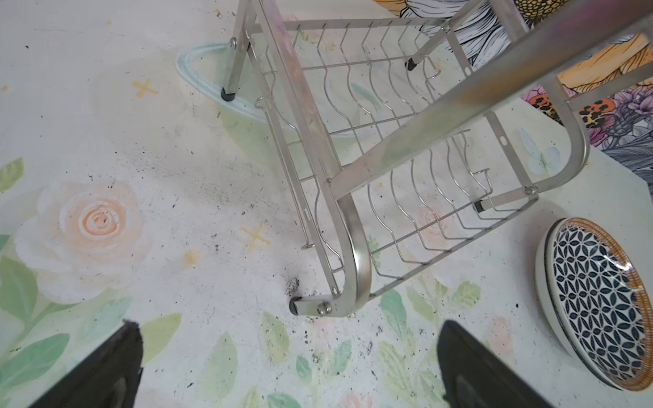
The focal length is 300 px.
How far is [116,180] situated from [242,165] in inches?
4.62

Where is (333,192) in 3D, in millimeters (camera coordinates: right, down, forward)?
(3, -7, 178)

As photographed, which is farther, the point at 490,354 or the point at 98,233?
the point at 98,233

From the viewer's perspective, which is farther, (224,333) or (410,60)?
(410,60)

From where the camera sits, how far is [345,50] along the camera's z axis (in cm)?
42.8

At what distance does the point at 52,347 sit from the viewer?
21.0 cm

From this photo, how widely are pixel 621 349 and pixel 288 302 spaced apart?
1.576 ft

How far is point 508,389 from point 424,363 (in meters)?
0.310

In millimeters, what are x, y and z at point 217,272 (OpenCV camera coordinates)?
(-102, 59, 275)

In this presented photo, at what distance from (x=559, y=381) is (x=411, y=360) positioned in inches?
9.20

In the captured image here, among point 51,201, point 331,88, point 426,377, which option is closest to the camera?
point 51,201

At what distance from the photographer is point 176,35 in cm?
31.3

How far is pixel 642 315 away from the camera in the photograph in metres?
0.499

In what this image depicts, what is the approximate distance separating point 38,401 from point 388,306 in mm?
323

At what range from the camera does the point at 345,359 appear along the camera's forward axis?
0.314 meters

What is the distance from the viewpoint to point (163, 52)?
30.1 centimetres

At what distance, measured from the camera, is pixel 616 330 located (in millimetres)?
496

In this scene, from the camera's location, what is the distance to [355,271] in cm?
18.3

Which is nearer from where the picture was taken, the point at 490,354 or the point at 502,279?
the point at 490,354

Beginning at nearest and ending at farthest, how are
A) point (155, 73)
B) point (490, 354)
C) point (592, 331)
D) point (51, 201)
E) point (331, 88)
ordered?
point (490, 354), point (51, 201), point (155, 73), point (331, 88), point (592, 331)

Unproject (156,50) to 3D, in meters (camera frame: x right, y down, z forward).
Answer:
(-0.187, -0.158, 0.298)

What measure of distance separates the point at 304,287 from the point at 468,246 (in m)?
0.248

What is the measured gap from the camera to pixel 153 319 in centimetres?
24.4
